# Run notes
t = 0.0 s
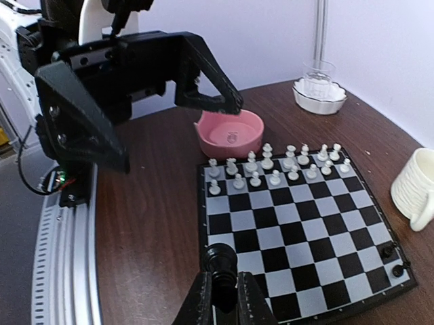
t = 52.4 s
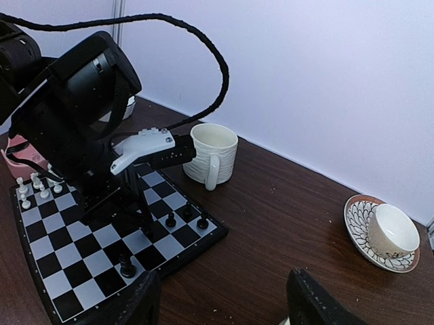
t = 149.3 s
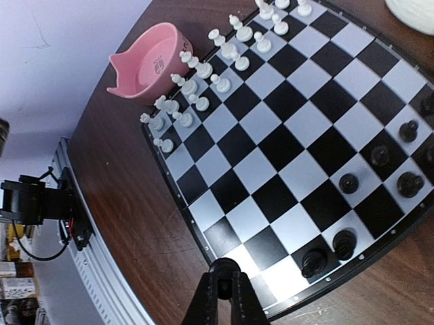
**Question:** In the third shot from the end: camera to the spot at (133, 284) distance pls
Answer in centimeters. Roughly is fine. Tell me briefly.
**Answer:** 26 cm.

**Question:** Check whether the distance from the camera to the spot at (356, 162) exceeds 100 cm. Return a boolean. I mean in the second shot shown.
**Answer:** False

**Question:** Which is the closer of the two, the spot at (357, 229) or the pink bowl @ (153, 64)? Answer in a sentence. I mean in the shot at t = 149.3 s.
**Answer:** Pretty sure it's the spot at (357, 229).

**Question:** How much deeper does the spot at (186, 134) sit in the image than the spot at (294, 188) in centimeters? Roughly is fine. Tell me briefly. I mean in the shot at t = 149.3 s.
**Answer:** Approximately 7 cm.

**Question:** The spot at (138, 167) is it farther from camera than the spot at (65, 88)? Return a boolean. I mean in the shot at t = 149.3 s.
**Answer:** False

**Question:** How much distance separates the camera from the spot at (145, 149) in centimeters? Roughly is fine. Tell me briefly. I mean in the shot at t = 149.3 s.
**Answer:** Roughly 31 cm from the viewpoint.

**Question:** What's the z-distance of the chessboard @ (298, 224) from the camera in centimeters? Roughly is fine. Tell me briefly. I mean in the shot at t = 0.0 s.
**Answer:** Depth: 29 cm.

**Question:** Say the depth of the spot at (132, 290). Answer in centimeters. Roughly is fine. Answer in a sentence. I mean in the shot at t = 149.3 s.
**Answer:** It's about 28 cm away.

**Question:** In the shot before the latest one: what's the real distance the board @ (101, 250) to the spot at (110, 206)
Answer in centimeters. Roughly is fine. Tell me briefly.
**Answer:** approx 10 cm

